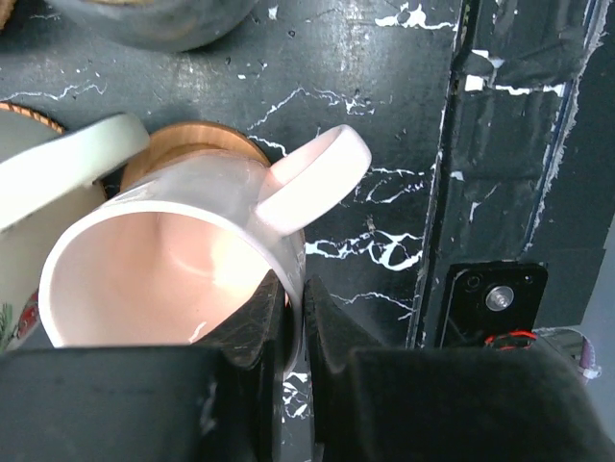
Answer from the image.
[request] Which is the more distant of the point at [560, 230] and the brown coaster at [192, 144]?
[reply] The point at [560, 230].
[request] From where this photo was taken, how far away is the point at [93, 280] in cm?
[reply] 14.0 cm.
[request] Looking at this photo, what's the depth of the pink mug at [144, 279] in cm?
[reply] 17.0 cm.
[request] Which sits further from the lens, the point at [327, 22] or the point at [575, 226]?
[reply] The point at [575, 226].
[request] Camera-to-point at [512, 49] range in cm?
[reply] 20.5 cm.
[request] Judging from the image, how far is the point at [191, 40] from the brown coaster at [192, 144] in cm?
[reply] 6.9 cm.
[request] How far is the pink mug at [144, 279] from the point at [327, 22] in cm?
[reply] 15.5 cm.
